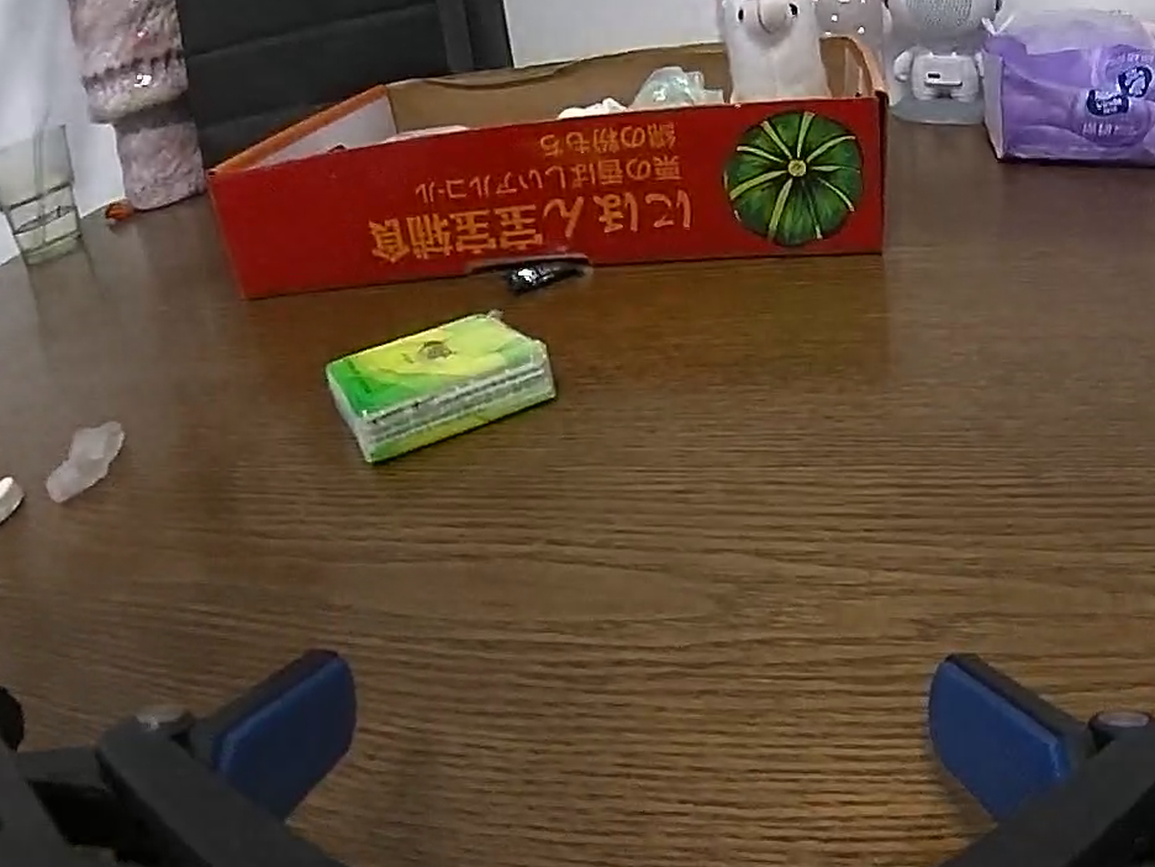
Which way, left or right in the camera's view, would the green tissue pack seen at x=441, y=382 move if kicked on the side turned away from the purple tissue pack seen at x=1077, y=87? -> right
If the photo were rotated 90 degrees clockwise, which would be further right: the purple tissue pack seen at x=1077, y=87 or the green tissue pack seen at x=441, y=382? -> the purple tissue pack
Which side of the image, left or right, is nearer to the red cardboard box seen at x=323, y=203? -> left
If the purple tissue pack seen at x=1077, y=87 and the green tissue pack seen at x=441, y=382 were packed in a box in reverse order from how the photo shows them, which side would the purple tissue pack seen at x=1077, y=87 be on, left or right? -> left
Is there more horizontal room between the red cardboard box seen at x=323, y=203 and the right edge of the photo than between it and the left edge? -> yes
